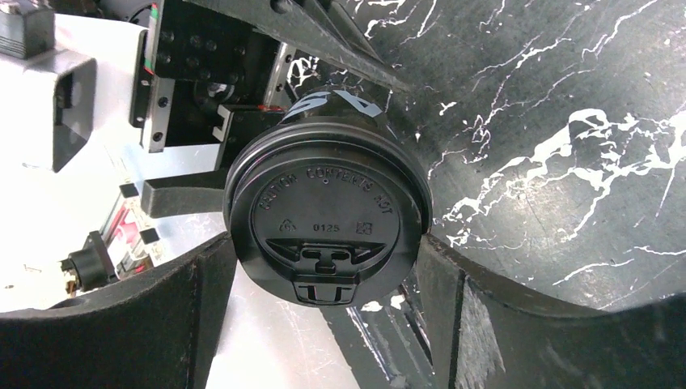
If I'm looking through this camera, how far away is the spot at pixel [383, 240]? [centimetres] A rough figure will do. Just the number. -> 14
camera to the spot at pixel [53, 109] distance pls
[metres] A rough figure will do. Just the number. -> 0.13
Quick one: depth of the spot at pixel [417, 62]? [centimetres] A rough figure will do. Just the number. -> 29
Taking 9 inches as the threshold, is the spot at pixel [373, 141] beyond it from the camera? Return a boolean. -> false
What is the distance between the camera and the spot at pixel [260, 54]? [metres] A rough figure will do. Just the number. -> 0.21
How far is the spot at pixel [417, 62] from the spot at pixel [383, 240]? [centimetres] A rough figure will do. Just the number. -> 21
